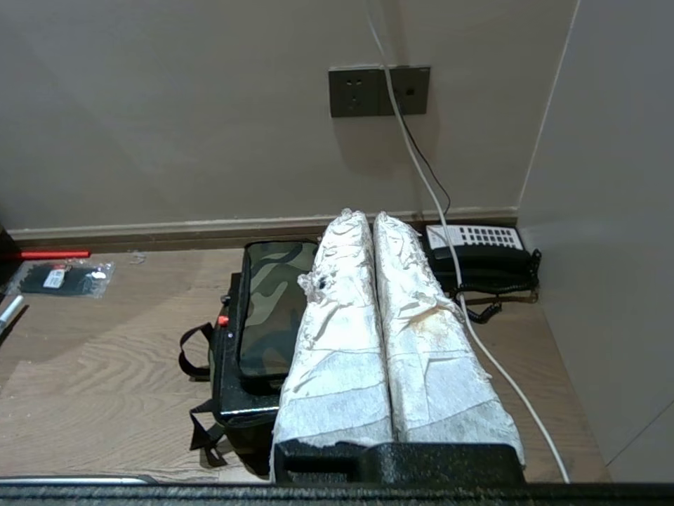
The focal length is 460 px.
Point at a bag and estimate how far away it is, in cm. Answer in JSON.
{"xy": [253, 334], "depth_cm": 68.0}
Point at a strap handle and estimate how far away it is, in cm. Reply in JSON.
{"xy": [190, 371], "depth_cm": 83.5}
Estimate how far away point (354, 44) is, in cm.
74.8
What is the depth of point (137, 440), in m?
0.765
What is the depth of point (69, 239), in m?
1.058
